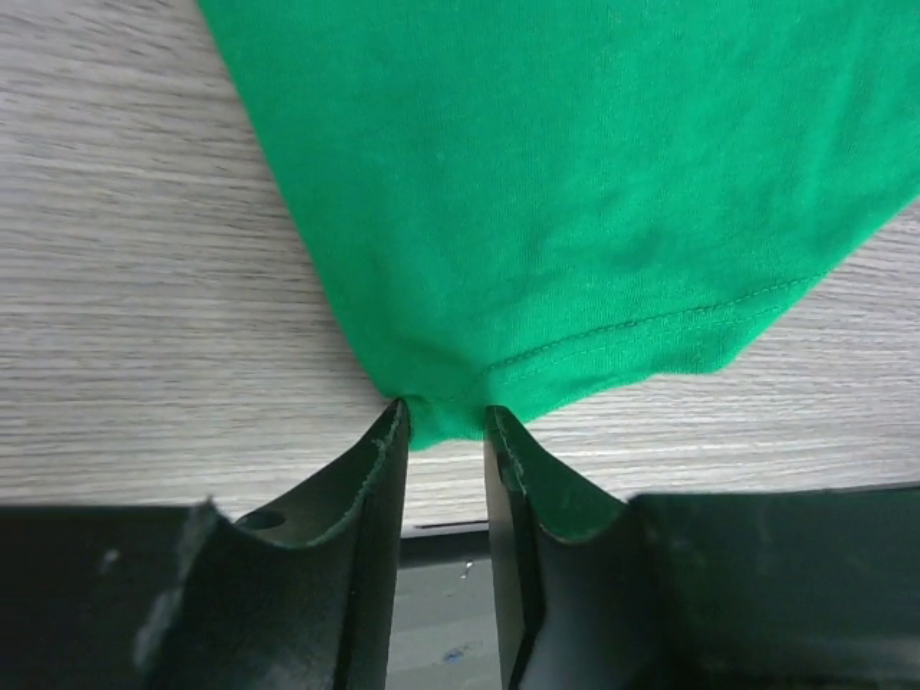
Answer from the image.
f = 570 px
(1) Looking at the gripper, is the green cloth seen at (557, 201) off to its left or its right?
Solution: Right.
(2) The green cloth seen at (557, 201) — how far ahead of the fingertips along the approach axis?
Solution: 0.9 in.
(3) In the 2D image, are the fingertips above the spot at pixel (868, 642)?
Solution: Yes.
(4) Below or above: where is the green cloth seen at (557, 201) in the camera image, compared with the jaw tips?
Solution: Above.
